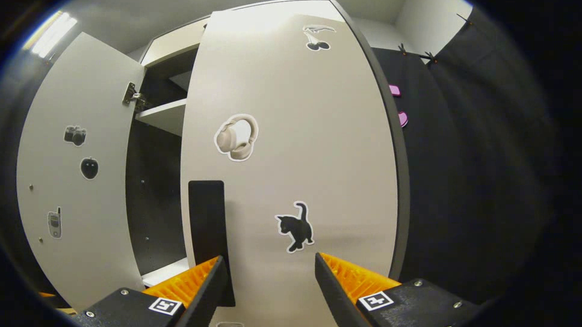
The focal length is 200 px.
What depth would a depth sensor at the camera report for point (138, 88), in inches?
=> 12.7 in.
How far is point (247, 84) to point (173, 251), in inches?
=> 21.8 in.
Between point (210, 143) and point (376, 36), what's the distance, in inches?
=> 73.6 in.
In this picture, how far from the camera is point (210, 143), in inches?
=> 9.6 in.
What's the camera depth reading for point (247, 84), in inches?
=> 10.1 in.
